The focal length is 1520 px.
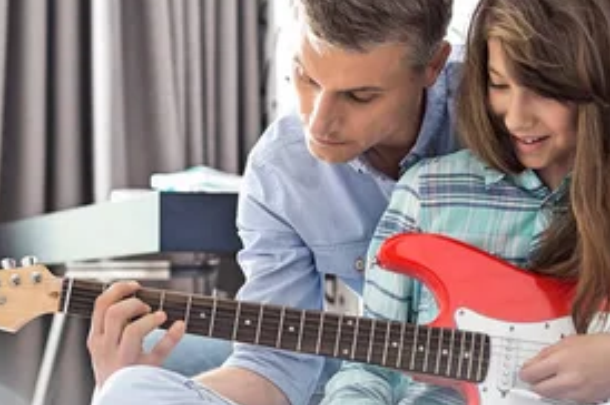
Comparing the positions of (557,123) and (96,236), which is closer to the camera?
(557,123)

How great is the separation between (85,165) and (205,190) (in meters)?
0.69

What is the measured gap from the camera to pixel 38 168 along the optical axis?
2.68 meters

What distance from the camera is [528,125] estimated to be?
1282 mm

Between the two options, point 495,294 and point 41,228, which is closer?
point 495,294

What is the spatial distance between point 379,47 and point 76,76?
150 cm

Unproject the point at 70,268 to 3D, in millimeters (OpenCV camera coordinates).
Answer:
(-398, 111, 2565)

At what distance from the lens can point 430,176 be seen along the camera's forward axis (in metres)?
1.33

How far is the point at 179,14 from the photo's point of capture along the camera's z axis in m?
2.78

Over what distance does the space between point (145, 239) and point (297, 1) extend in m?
0.74

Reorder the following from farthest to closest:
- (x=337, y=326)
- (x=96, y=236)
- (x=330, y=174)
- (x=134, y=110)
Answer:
(x=134, y=110)
(x=96, y=236)
(x=330, y=174)
(x=337, y=326)

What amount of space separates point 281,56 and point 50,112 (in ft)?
1.42

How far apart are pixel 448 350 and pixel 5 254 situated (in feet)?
4.81

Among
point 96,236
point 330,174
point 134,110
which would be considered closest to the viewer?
point 330,174

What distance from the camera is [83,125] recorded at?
9.04 feet

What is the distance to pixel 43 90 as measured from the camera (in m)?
2.70

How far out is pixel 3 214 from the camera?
2709 mm

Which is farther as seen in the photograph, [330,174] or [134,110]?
[134,110]

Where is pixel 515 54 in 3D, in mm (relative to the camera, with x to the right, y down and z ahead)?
(176, -124, 1275)

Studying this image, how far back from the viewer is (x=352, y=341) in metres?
1.23

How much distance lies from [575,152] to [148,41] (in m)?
1.57

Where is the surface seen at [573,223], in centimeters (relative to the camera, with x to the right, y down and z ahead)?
(22, 2, 127)

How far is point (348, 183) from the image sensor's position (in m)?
1.46
